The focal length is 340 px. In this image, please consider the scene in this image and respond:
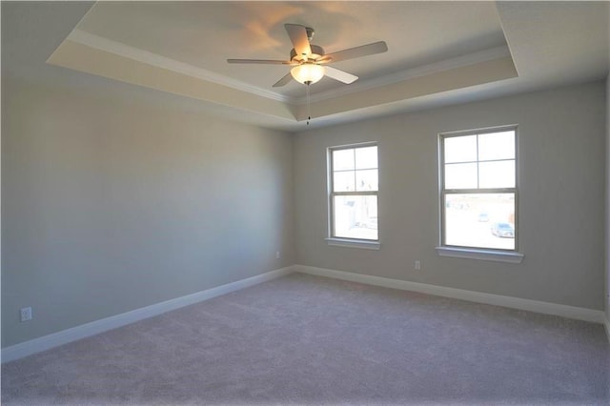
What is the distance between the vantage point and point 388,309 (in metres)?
3.87

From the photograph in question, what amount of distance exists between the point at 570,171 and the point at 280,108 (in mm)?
3389

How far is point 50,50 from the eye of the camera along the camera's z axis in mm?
2396

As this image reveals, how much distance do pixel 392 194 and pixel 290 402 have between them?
3147 millimetres

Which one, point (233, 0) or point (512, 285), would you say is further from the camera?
point (512, 285)

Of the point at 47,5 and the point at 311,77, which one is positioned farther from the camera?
the point at 311,77

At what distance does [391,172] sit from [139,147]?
10.4ft

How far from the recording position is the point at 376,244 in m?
4.86

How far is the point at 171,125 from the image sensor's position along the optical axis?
159 inches

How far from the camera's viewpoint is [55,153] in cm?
312

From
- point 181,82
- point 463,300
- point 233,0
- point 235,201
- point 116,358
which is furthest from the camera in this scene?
point 235,201

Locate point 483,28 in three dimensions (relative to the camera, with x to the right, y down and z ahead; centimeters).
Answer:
(147, -143, 279)

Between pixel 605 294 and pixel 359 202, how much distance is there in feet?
9.57

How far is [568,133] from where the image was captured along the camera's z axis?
136 inches

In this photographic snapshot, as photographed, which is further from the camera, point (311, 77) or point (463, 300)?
point (463, 300)

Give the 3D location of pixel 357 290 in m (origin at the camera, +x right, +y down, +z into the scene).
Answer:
(0.72, 1.19, 4.63)

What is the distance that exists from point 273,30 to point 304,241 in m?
3.60

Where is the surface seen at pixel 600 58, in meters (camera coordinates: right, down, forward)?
(2.38, -1.16, 2.73)

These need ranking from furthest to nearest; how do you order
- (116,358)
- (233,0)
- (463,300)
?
1. (463,300)
2. (116,358)
3. (233,0)

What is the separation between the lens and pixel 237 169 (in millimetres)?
4848

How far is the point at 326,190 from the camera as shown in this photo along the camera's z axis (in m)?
5.39

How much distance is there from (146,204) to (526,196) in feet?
13.8

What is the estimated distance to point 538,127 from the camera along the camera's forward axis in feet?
11.9
